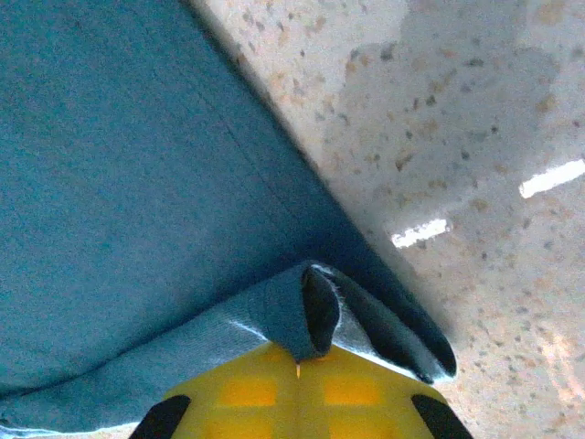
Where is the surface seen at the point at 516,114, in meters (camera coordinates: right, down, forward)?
(0.047, -0.023, 0.075)

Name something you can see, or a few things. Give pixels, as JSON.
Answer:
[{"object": "blue cloth", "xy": [292, 315]}]

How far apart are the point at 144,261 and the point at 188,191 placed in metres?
0.040

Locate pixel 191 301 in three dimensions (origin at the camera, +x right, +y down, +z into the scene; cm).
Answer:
(-4.0, 3.0, 13.8)

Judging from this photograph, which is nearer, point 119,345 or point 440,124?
point 440,124

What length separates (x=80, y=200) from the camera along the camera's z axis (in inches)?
4.74

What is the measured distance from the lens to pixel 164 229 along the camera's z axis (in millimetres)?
120

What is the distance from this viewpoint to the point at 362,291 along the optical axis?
10.7cm

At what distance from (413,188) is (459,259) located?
0.026m

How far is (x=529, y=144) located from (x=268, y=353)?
74mm

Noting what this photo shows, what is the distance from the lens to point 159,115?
97 mm

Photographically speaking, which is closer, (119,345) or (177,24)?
(177,24)

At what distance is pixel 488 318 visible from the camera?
0.109 metres

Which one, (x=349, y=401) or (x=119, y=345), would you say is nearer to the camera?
(x=349, y=401)

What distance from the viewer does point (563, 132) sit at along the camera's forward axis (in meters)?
0.074

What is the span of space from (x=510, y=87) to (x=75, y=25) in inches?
4.00

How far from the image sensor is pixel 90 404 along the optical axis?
0.648 ft

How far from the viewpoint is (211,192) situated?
0.354ft
